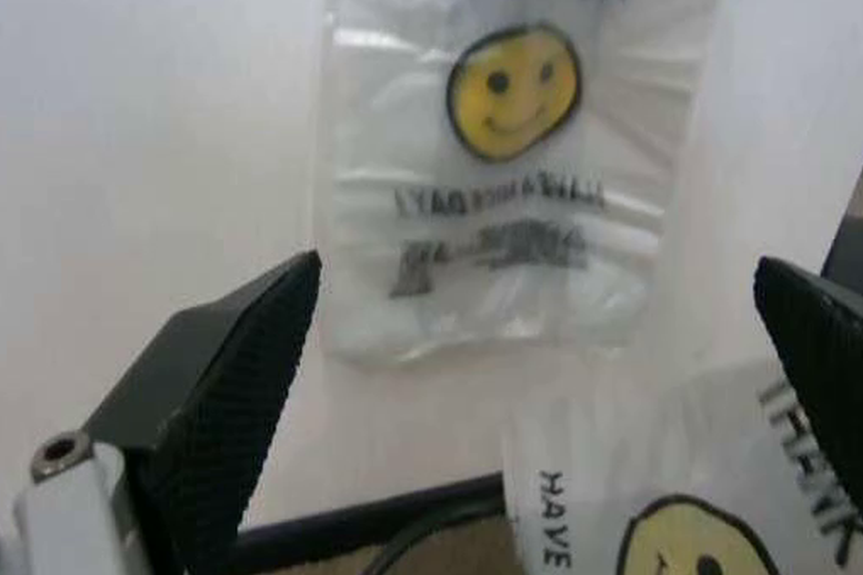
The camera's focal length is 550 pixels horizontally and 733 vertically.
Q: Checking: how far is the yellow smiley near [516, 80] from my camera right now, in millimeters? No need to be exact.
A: 433
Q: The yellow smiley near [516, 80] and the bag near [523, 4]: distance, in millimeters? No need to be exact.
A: 44
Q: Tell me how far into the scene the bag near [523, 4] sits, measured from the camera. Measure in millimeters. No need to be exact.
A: 409
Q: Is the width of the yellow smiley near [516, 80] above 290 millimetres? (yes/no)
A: No.
